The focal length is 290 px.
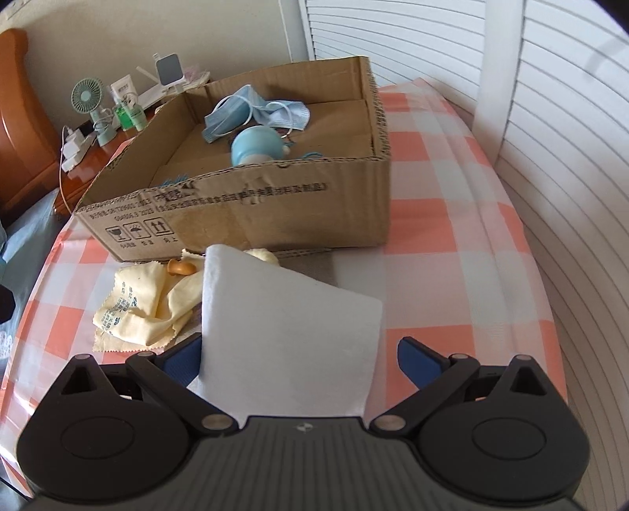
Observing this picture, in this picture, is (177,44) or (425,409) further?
(177,44)

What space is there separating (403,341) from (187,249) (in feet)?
0.566

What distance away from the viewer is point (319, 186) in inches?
6.25

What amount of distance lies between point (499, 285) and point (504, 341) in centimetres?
4.1

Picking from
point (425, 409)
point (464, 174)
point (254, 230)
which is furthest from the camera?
point (464, 174)

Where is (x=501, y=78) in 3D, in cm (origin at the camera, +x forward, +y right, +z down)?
(20.6, 20.4, -20.0)

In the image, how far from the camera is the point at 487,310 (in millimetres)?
163

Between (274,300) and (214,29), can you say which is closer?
(274,300)

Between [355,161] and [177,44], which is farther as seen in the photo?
[177,44]

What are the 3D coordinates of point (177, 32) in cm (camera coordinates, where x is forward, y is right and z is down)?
(61.0, -39.4, -72.6)

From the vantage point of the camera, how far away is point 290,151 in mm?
272

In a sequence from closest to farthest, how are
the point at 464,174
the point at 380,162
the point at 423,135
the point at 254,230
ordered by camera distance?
the point at 380,162 < the point at 254,230 < the point at 464,174 < the point at 423,135

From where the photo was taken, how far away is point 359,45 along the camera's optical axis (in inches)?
19.85

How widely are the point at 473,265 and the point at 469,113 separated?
285 millimetres

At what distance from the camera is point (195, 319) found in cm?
19.5

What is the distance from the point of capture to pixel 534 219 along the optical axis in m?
0.254

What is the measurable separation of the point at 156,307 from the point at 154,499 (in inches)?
7.30

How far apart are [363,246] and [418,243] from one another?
0.042 metres

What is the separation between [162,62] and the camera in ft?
1.725

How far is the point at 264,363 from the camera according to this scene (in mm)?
136

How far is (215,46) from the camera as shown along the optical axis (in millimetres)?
698

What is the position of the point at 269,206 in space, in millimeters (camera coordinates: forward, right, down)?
(175, -22, -38)

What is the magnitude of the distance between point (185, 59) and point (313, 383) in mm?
991
